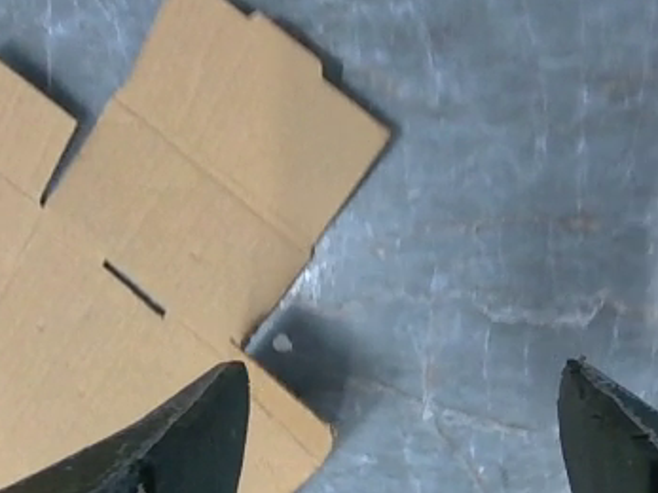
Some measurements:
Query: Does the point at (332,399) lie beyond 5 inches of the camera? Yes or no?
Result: yes
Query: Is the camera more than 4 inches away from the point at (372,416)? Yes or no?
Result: yes
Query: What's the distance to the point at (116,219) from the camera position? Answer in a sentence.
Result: The point at (116,219) sits about 10.8 inches away.
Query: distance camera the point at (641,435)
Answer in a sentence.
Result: It's roughly 3.9 inches from the lens.
